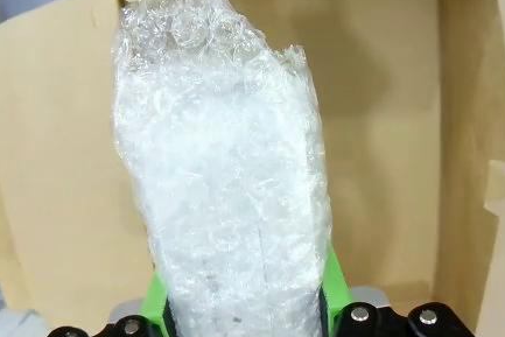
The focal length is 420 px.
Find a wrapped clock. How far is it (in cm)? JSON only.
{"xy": [218, 199], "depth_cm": 11.2}
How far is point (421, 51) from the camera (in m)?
0.258
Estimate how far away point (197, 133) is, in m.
0.108
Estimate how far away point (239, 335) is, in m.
0.122
